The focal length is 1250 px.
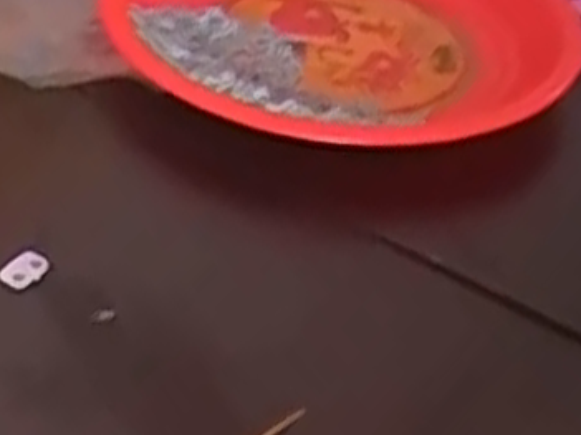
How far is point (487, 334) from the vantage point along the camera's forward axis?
0.487m

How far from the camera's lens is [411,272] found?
0.502m

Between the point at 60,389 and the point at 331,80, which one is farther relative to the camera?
the point at 331,80

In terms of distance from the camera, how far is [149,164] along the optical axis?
540 mm

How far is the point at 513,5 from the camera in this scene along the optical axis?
0.632 m

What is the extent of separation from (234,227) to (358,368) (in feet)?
0.256

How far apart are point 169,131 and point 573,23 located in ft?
0.671

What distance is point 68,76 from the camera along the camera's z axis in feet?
1.884

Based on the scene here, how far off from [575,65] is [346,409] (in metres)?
0.199

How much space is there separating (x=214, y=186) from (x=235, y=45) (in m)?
0.101

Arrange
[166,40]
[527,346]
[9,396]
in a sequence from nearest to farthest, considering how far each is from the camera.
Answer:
1. [9,396]
2. [527,346]
3. [166,40]

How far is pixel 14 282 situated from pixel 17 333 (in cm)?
2.7

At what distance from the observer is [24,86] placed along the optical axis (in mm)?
561

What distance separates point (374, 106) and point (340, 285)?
0.325ft

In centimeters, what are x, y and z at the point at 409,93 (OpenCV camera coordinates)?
(5.5, -5.7, 58.0)

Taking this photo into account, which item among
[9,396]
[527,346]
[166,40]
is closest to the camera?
[9,396]

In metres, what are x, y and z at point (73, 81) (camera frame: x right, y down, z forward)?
(-0.100, -0.063, 0.570)

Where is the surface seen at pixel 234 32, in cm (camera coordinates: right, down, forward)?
(-2.8, -9.2, 61.5)

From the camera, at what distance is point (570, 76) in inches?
22.59

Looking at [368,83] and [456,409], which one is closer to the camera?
[456,409]

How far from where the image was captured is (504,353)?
19.02 inches

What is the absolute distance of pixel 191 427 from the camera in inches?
16.66
